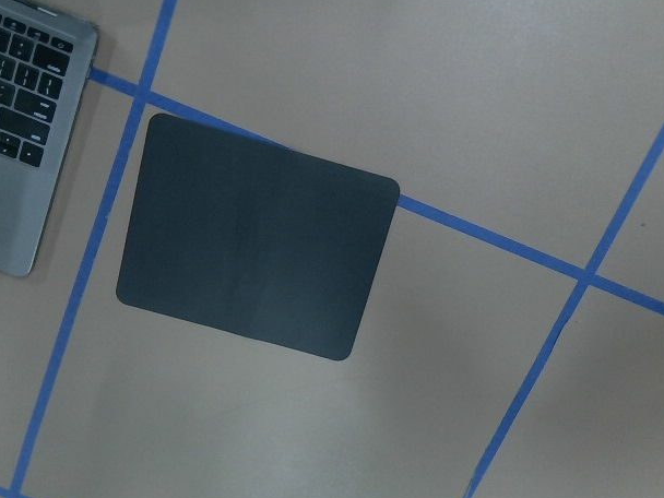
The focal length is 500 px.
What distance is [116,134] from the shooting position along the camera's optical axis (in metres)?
0.405

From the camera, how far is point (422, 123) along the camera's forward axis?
40.1 centimetres

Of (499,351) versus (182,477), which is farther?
(182,477)

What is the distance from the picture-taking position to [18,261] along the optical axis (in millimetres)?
421

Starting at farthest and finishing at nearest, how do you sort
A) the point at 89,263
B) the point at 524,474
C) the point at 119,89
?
the point at 524,474 > the point at 89,263 > the point at 119,89

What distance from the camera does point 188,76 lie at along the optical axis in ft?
1.296

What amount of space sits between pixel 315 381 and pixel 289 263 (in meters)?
0.110

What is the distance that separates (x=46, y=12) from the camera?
382 mm

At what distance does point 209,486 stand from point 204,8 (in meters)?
0.417

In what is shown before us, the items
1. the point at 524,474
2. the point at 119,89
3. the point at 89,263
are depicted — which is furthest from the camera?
the point at 524,474

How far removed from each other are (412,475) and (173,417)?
0.226m

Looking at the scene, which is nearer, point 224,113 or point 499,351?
point 224,113

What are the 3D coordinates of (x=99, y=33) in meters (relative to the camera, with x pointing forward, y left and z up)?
(0.389, 0.180, 0.167)

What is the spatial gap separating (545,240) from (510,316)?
0.231ft

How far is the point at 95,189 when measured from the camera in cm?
41.5

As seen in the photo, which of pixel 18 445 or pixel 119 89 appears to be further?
pixel 18 445

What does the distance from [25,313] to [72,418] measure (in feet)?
0.347

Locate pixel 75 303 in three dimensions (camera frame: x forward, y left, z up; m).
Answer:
(0.436, 0.222, -0.047)

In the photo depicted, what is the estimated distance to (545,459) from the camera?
0.461m

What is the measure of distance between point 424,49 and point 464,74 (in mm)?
37

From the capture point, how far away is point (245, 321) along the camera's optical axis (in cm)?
43.7

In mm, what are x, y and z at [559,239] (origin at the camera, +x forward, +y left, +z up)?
(419, -189, 8)

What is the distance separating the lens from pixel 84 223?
421 mm
